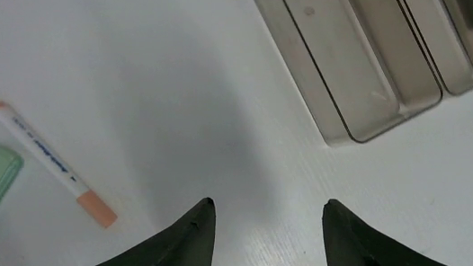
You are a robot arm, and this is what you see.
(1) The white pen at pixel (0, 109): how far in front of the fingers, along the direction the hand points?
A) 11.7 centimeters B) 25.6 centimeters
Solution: A
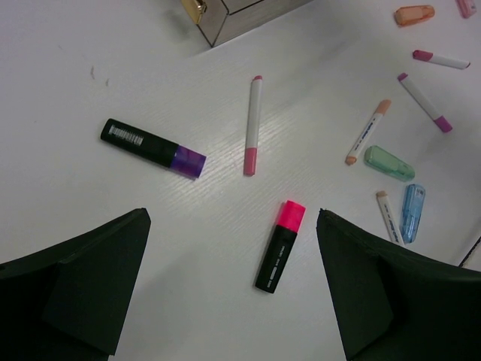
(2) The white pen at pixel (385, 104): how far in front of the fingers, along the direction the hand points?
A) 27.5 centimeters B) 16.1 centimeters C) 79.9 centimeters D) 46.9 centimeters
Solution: A
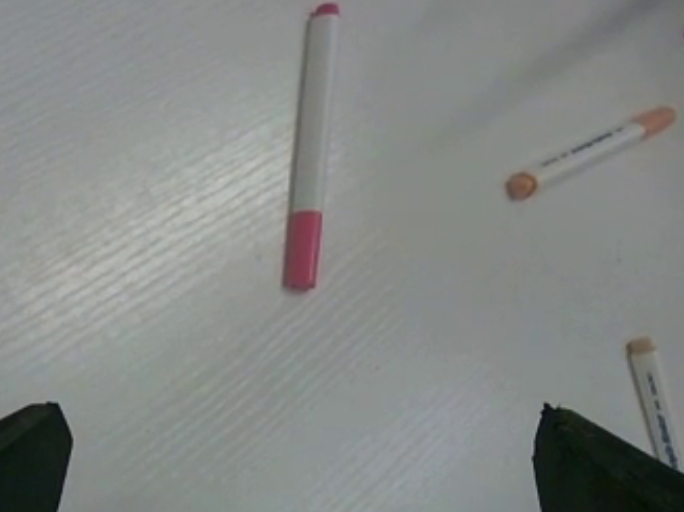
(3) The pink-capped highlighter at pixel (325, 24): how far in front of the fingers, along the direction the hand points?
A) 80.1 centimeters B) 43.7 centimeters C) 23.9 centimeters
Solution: C
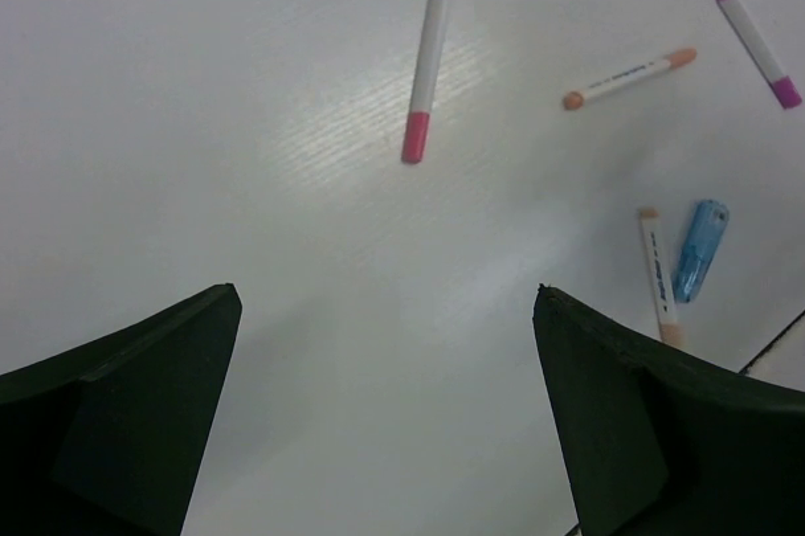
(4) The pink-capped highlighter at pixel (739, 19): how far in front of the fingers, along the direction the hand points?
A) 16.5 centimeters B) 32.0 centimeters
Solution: B
